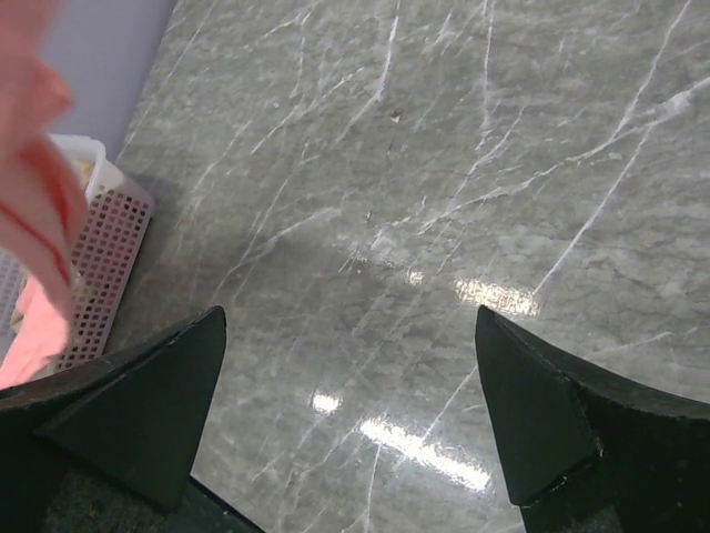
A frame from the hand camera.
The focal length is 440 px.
the point at (435, 508) vs the point at (436, 32), which is further away The point at (436, 32).
What's the camera depth reading for the point at (202, 157)? Report lengths in m. About 0.58 metres.
camera to the point at (247, 215) distance pls
Report lengths in m. About 0.51 metres.
Which of these is closer to the viewer: the point at (134, 444) or the point at (266, 499)? The point at (134, 444).
depth from camera for the point at (232, 423)
Report lengths in m. About 0.45 metres.
Based on this photo, what's the distance between the point at (134, 444) and the point at (202, 157)? Report lengths in m. About 0.55 metres.
